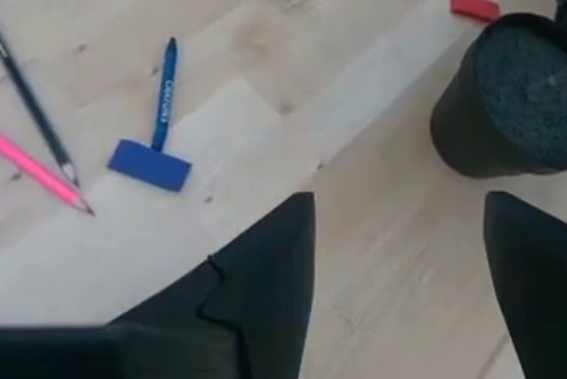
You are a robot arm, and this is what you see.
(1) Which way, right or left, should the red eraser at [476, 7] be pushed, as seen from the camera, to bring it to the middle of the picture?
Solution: Left
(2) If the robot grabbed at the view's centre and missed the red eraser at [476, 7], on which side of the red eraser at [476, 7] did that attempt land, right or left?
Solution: Left
